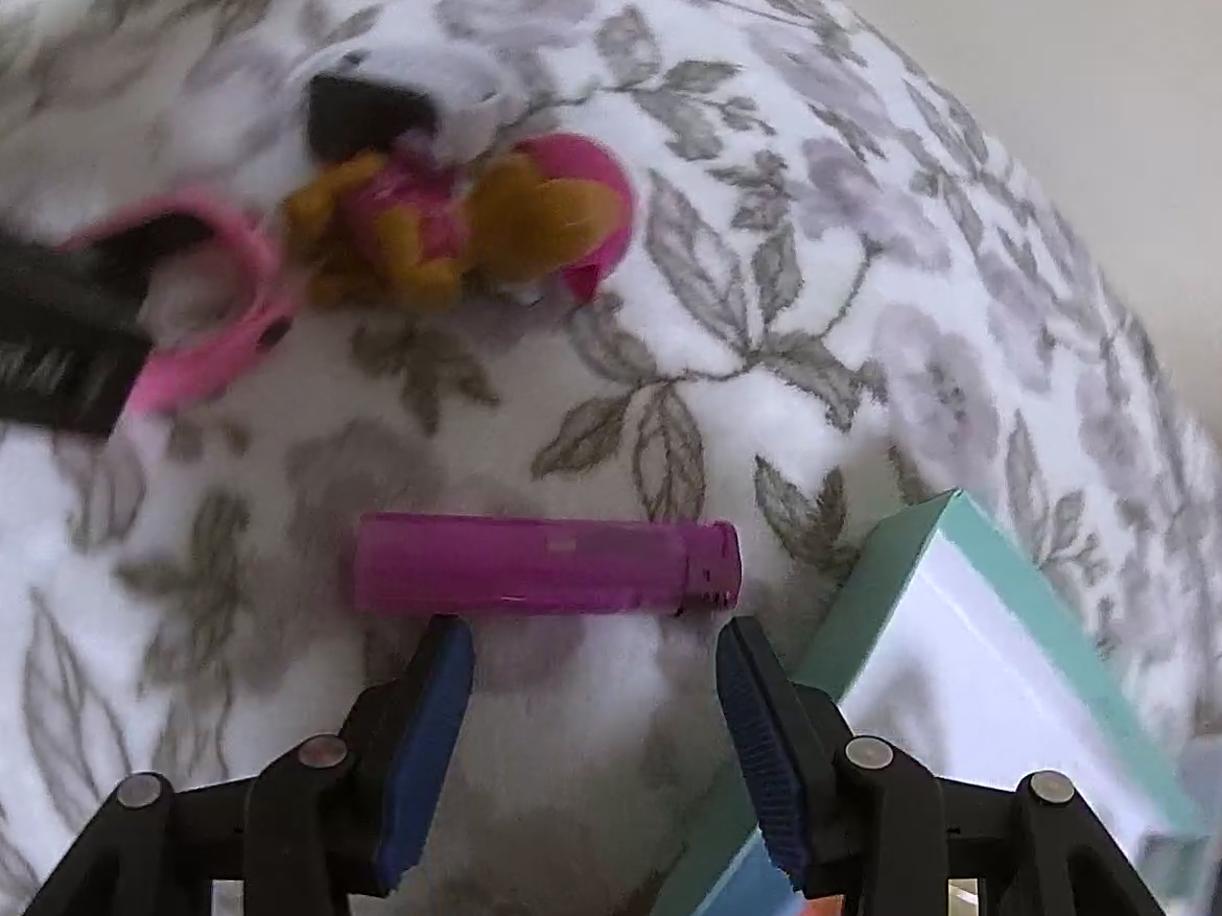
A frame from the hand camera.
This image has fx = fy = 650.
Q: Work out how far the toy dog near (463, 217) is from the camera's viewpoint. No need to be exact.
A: Around 13 cm
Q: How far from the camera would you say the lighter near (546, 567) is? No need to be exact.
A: Around 12 cm
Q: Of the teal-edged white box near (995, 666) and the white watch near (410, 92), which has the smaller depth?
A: The white watch
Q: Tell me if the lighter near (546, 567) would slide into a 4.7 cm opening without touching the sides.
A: Yes
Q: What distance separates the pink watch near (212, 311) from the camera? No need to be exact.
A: Around 13 cm
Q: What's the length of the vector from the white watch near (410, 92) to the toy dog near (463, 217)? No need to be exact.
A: Around 4 cm
